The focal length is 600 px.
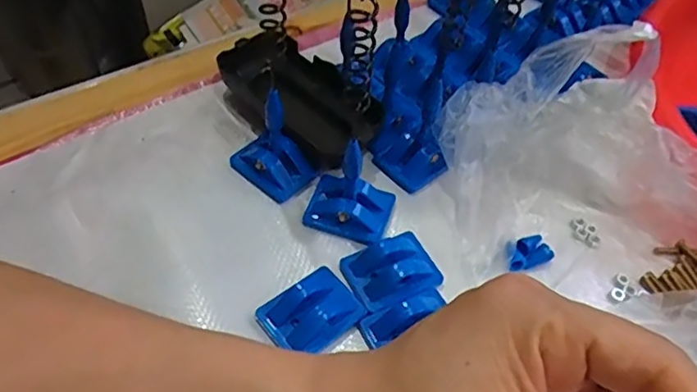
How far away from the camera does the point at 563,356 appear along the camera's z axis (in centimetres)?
17.3

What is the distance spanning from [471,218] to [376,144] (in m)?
0.074

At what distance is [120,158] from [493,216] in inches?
8.35

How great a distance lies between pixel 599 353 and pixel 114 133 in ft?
0.969

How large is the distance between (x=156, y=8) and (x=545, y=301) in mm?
1155

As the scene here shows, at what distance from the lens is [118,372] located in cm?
20.5

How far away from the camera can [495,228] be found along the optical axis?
1.068 ft

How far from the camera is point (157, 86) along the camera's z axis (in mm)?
394

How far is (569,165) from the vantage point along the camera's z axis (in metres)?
0.341

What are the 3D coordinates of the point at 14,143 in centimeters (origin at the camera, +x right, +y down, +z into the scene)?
(-19.5, -3.1, 35.3)

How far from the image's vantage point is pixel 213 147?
0.362 meters

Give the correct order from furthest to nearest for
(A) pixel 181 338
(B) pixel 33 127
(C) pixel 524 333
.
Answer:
(B) pixel 33 127
(A) pixel 181 338
(C) pixel 524 333

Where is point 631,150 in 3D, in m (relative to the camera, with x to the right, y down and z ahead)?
(0.147, -0.024, 0.313)

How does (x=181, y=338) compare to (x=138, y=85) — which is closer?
(x=181, y=338)

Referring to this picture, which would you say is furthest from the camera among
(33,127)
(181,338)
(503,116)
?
(33,127)

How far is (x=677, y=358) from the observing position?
167mm

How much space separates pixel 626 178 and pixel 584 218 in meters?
0.031

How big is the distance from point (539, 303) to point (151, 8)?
3.801 feet

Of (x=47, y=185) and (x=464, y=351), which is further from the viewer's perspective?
(x=47, y=185)

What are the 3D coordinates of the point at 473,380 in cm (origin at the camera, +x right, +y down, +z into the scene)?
(3.5, 5.2, 17.1)

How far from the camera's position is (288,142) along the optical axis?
0.346 m

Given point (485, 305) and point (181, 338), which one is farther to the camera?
point (181, 338)

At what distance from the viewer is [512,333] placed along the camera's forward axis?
0.174 meters
